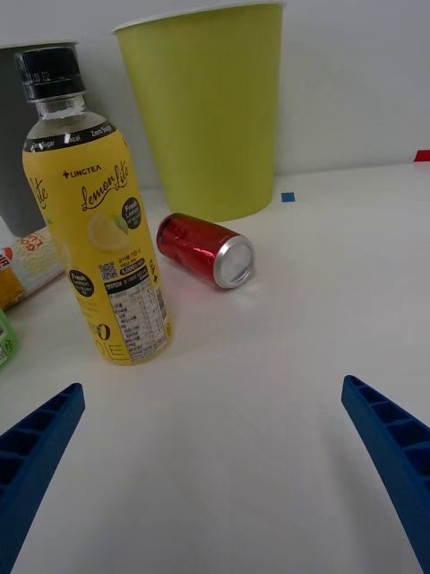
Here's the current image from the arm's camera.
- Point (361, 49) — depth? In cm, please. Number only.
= 49.6
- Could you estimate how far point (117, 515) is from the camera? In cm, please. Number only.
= 18.5
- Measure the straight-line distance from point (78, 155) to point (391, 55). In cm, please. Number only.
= 52.3
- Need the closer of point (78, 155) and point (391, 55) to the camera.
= point (78, 155)
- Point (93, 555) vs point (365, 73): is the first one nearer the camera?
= Yes.
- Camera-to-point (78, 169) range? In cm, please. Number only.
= 18.8
